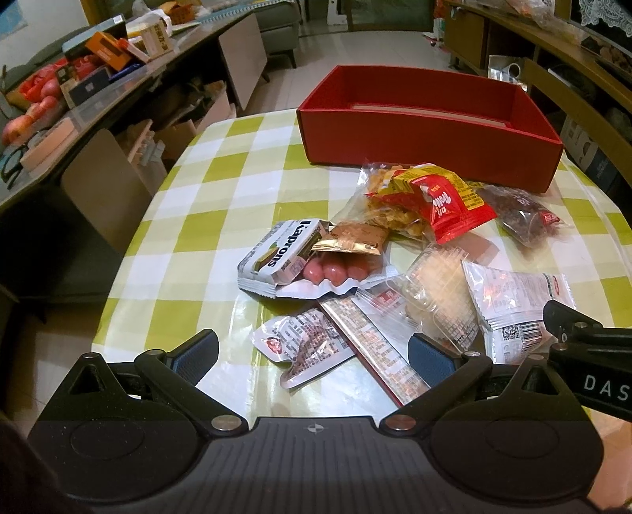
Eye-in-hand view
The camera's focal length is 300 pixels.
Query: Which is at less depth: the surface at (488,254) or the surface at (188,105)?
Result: surface at (488,254)
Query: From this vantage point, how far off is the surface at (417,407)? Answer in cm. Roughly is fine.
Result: 6
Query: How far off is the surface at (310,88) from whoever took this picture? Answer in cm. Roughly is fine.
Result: 108
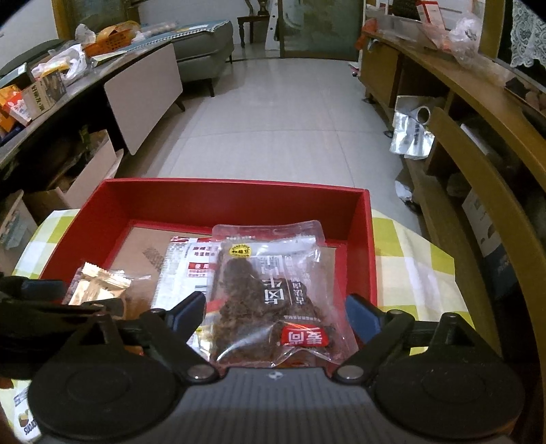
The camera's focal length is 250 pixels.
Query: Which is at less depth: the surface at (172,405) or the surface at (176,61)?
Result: surface at (172,405)
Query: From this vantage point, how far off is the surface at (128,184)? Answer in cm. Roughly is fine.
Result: 24
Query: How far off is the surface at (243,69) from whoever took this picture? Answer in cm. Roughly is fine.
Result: 155
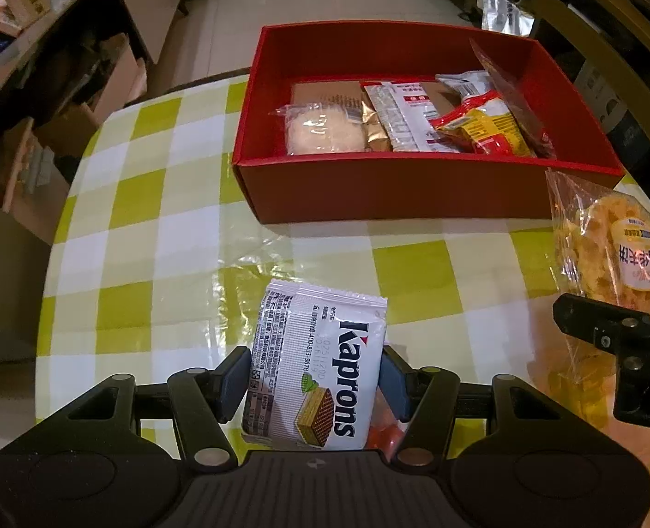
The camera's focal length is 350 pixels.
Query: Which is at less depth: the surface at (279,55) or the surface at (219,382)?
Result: surface at (219,382)
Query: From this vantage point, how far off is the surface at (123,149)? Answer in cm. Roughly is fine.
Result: 30
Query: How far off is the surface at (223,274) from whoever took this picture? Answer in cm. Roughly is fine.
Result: 24
